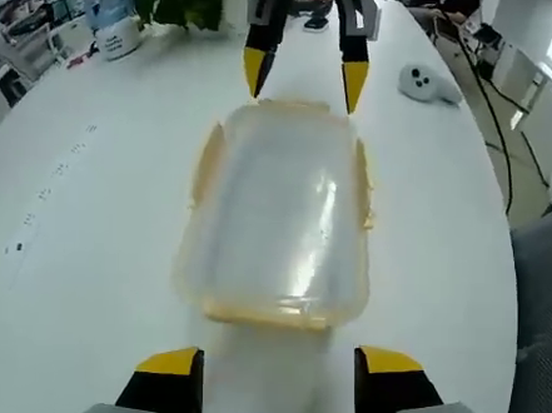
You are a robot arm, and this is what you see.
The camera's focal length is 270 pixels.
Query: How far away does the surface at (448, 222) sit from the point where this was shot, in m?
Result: about 0.241 meters
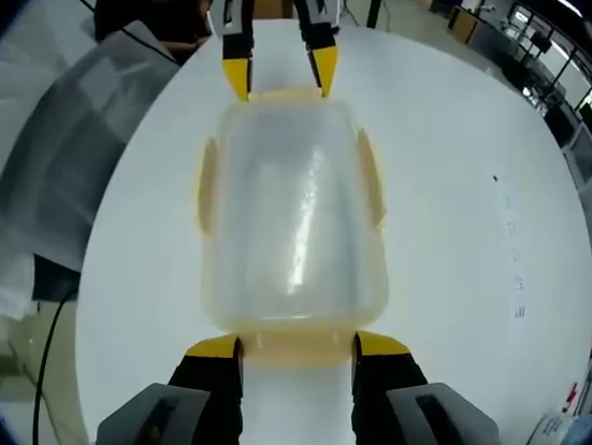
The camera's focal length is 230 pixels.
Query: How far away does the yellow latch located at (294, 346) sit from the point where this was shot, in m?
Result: about 0.113 meters
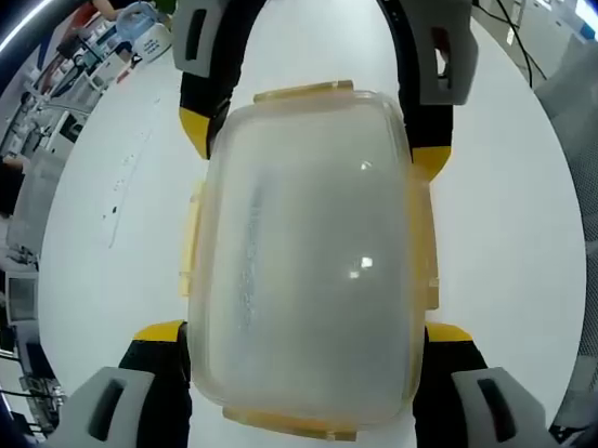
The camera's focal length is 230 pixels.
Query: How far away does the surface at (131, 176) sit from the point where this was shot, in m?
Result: about 0.258 meters
